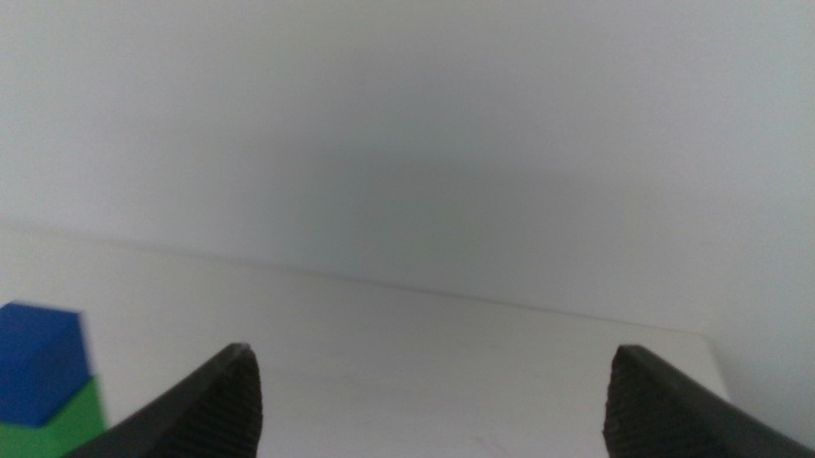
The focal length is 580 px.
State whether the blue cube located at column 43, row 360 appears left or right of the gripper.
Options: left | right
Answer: left
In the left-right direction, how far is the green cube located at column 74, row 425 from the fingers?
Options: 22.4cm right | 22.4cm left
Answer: 22.4cm left
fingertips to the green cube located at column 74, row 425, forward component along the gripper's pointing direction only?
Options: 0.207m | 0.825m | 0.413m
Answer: 0.207m
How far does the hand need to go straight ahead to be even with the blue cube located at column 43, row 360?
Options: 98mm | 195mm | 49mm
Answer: 195mm
